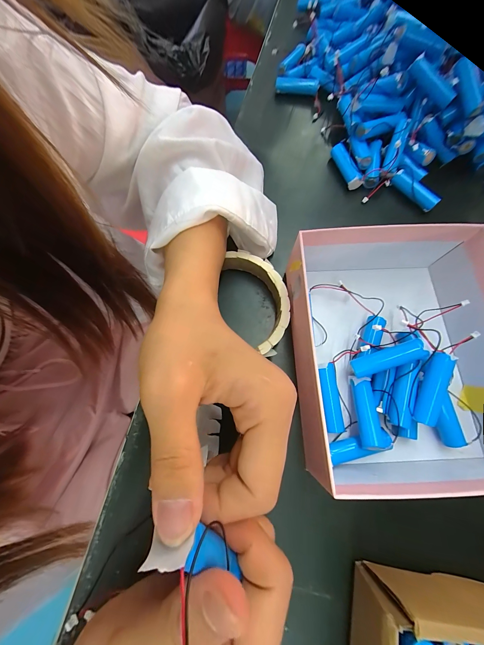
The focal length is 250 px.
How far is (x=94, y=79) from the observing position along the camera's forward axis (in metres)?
0.164

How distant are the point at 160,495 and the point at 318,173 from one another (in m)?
0.311

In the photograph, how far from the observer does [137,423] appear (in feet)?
0.626

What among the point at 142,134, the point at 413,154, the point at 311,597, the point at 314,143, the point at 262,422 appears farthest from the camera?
the point at 314,143

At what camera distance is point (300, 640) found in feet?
0.509

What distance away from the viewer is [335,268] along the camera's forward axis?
22.7 cm

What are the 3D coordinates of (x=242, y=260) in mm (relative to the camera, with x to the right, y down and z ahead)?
(0, -53, 216)

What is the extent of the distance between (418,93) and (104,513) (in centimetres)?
45.1

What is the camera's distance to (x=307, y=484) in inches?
7.56

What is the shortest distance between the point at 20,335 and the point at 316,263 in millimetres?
325

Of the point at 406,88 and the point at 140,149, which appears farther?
the point at 406,88

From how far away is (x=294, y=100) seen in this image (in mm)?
297

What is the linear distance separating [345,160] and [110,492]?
35.3 centimetres

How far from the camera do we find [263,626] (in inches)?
3.55

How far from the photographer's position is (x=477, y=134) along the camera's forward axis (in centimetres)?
23.1

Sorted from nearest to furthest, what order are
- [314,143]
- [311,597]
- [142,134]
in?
1. [311,597]
2. [142,134]
3. [314,143]

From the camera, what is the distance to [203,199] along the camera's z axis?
16.6cm

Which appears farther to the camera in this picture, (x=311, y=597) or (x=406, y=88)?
(x=406, y=88)

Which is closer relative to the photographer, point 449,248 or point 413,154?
point 449,248

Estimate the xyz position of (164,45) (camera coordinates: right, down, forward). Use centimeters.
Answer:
(-16.4, -59.0, 53.6)

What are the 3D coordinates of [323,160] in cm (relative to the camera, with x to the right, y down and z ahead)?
(8.9, -17.7, 27.6)

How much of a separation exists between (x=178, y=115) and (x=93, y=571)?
33.5cm
